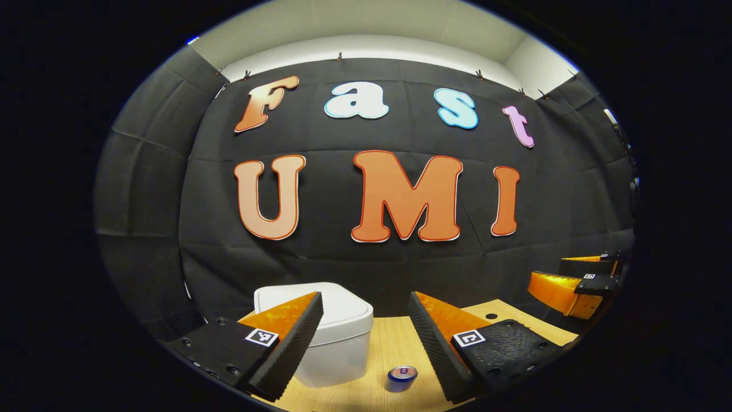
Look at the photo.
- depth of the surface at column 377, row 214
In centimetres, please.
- Depth: 59.1 centimetres.
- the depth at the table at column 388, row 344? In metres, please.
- The depth is 0.466 metres.
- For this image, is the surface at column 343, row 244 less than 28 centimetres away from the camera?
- no
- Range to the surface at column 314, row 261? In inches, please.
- About 23.7 inches from the camera.
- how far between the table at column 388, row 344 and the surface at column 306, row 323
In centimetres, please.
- My estimate is 58.9 centimetres.
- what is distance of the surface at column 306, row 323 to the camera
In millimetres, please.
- The camera is 95 millimetres from the surface at column 306, row 323.
